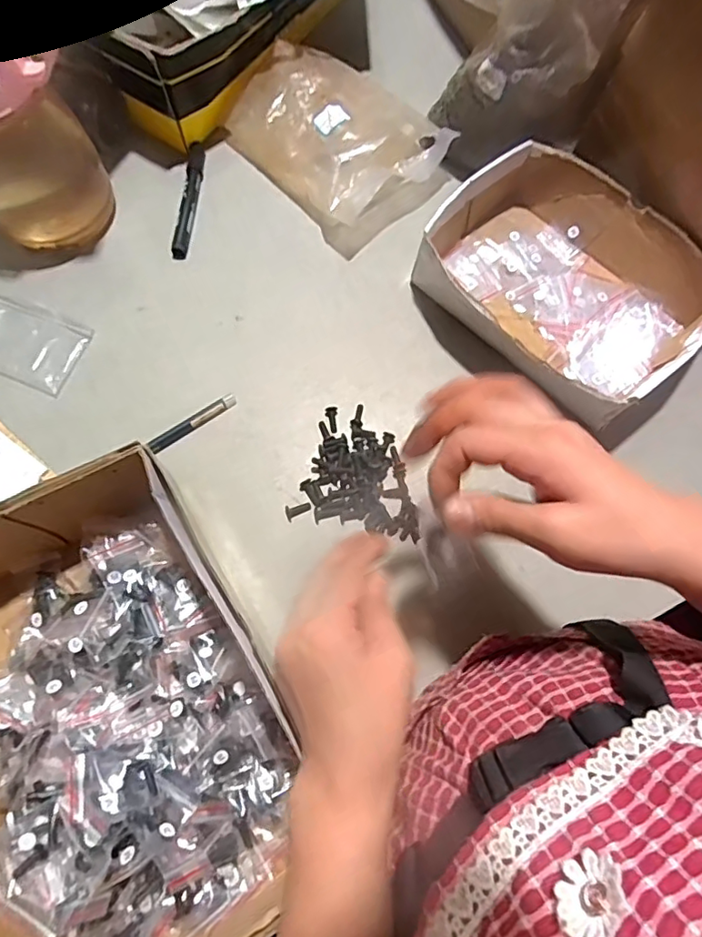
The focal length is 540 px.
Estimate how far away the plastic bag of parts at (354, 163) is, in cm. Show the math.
Opposite edges: (248, 83), (422, 205)
Actual size across the line of sight ≈ 22.2 cm
Size in the image = √((422 − 248)² + (205 − 83)²) = 213 px
Distance from the camera = focal length × actual size / size in the image = 540 × 22.2 / 213 = 56.3 cm
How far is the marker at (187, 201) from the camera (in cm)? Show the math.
Opposite edges: (199, 143), (177, 261)
Actual size across the line of sight ≈ 12.3 cm
Size in the image = √((199 − 177)² + (261 − 143)²) = 120 px
Distance from the camera = focal length × actual size / size in the image = 540 × 12.3 / 120 = 55.4 cm
